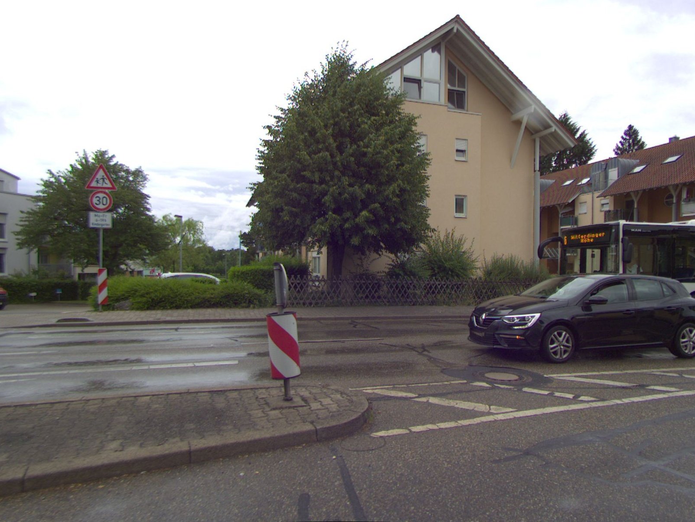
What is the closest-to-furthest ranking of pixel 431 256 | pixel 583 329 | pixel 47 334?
pixel 583 329 → pixel 47 334 → pixel 431 256

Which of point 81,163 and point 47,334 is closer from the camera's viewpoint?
point 47,334

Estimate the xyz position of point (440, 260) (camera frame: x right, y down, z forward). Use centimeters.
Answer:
(390, -1, 1803)

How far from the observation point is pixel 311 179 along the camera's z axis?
14.6 m

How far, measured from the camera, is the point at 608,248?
557 inches

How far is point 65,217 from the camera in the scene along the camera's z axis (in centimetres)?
3356

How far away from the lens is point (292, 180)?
14.6 metres

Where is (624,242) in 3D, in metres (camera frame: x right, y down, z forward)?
(7.50, -0.48, 11.67)

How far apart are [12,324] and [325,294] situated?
403 inches

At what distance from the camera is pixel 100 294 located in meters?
12.3

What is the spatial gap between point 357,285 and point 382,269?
1663mm

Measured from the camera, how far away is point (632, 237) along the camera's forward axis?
11459 millimetres

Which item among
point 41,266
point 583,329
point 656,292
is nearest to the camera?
point 583,329

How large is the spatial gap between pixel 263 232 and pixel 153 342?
5.52 m

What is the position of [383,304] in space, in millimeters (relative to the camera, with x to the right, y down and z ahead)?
(1245, 1447, 14882)

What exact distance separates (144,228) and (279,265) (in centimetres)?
2188

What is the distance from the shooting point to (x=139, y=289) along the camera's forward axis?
13.0 metres

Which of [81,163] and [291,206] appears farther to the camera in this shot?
[81,163]

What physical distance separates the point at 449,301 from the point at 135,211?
2911cm

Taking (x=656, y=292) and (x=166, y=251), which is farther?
(x=166, y=251)

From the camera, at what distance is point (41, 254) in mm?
41018

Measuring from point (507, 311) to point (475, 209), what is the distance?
15.5 meters

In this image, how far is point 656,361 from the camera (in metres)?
6.91
